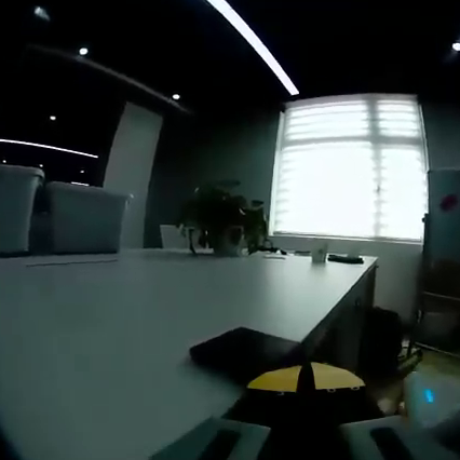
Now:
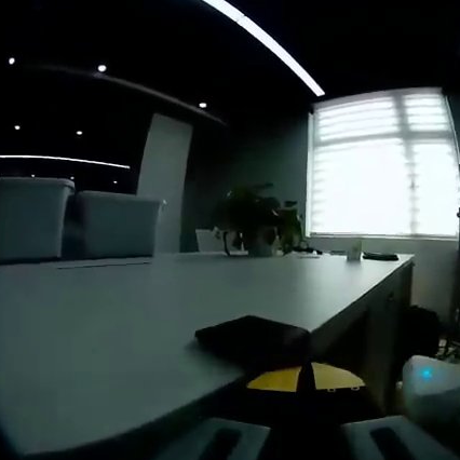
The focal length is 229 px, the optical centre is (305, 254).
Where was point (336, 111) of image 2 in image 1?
[307, 111]
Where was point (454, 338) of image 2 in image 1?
[416, 339]
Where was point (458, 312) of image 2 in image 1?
[420, 313]
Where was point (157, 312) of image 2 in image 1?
[139, 323]
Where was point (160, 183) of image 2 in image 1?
[127, 174]
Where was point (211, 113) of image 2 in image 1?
[182, 105]
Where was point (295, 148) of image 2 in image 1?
[263, 146]
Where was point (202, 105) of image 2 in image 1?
[175, 96]
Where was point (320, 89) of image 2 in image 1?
[294, 88]
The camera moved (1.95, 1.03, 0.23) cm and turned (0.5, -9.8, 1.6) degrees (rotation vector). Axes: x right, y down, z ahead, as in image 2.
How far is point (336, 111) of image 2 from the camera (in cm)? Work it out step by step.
Match in image 1: (307, 111)
Lens distortion: too large to triangulate
Depth ~ 211.1 cm
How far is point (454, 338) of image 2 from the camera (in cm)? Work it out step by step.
Match in image 1: (416, 339)
Lens distortion: too large to triangulate
Depth ~ 118.7 cm
